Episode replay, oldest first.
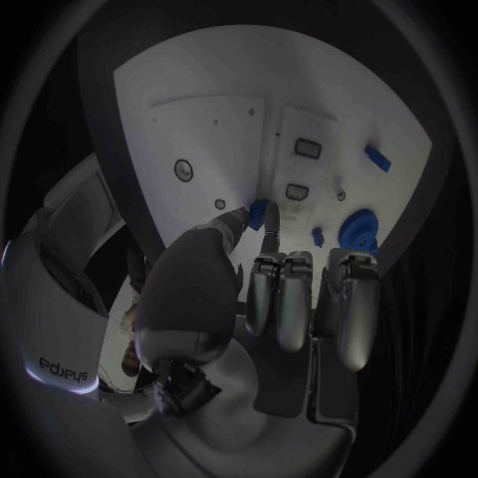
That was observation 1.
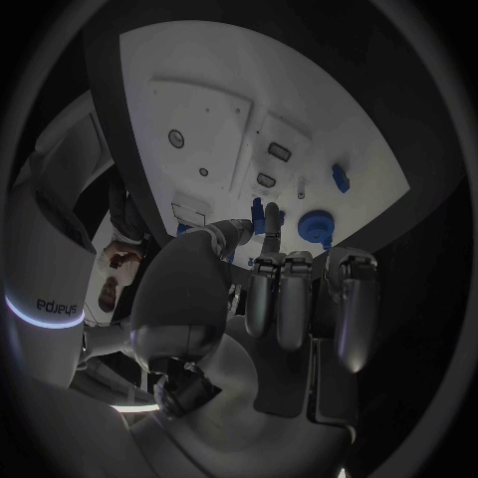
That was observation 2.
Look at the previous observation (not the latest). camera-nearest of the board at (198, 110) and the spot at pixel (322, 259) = The board at (198, 110).
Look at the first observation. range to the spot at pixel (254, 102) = 8.4 centimetres.
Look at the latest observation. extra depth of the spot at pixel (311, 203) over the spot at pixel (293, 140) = 6.2 centimetres.
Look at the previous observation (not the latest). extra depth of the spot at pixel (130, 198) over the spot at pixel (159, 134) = 6.7 centimetres.
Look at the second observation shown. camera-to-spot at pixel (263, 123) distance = 10.9 centimetres.
